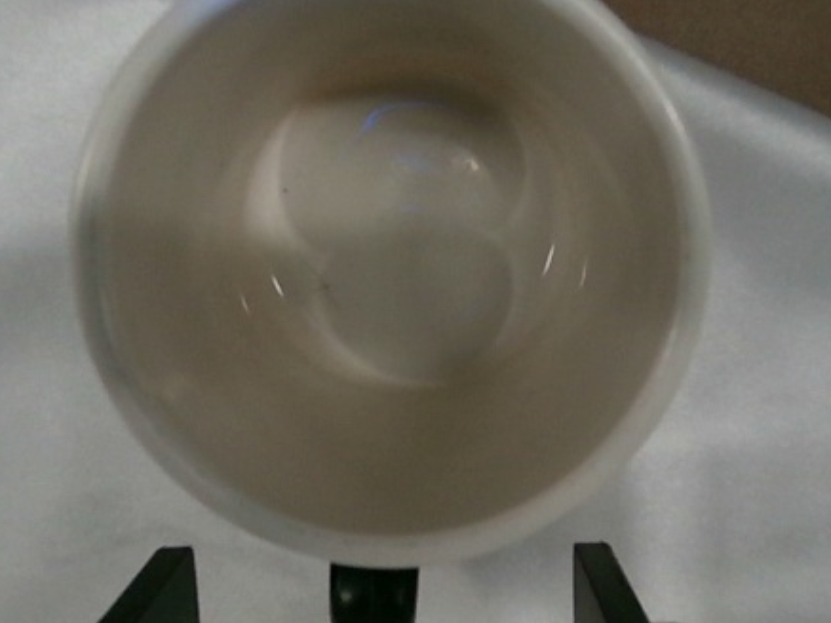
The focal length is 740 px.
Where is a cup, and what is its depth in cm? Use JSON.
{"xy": [394, 211], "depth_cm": 19.5}
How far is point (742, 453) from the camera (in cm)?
20.5
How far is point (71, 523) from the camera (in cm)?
20.8
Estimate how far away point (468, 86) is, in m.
0.19
